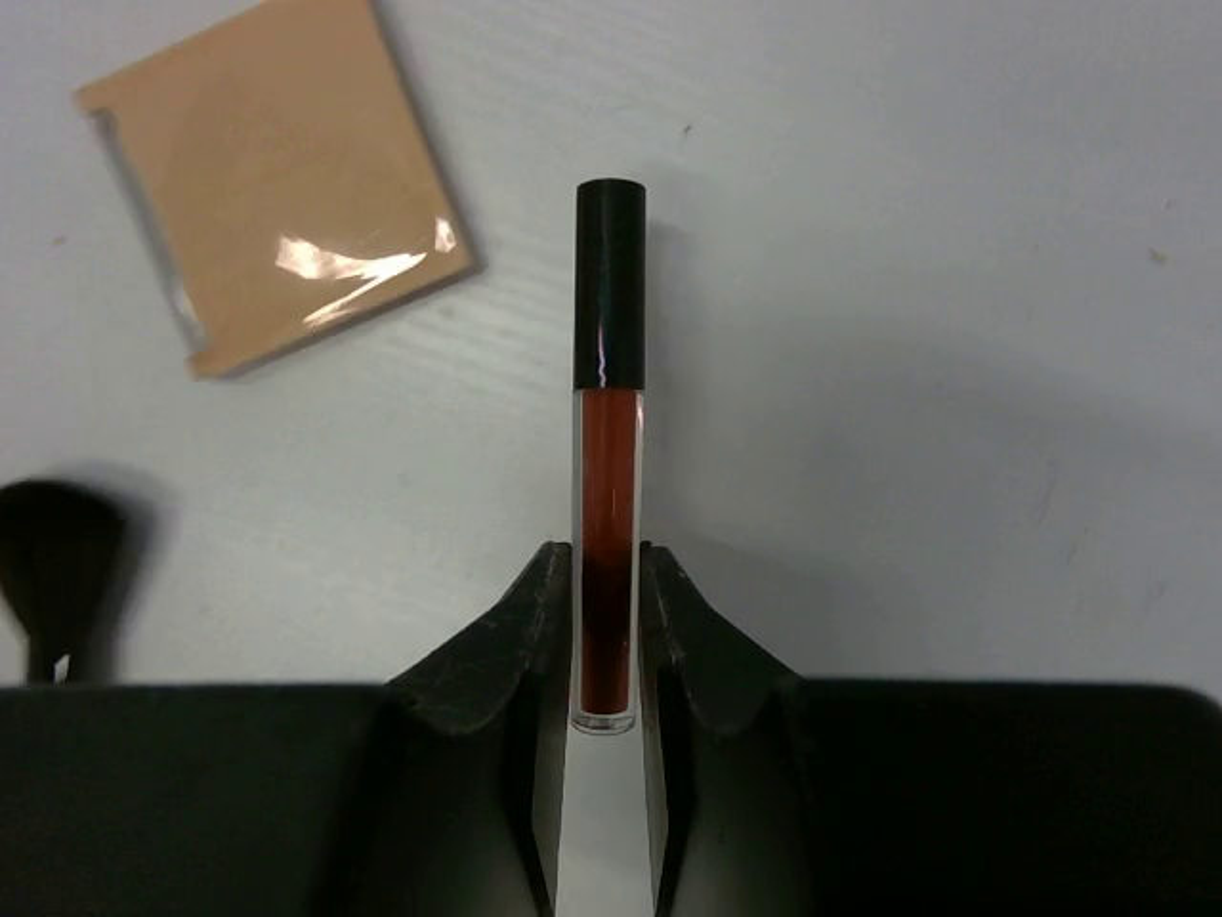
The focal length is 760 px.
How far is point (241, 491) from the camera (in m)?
0.17
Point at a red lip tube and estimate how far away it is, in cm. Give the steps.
Position in the image: (608, 323)
Endpoints: (606, 734), (611, 180)
Span in pixels = √((611 − 606)² + (734 − 180)²) = 554 px
Real span ≈ 10.2 cm
Distance from the camera = focal length × real span / span in pixels = 760 × 10.2 / 554 = 14.0 cm
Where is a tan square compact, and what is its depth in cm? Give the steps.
Position in the image: (273, 148)
Endpoints: (157, 225), (413, 117)
Span in pixels = √((413 − 157)² + (225 − 117)²) = 278 px
Real span ≈ 5.9 cm
Distance from the camera = focal length × real span / span in pixels = 760 × 5.9 / 278 = 16.1 cm
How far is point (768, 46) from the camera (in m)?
0.15
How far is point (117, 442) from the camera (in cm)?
17.1
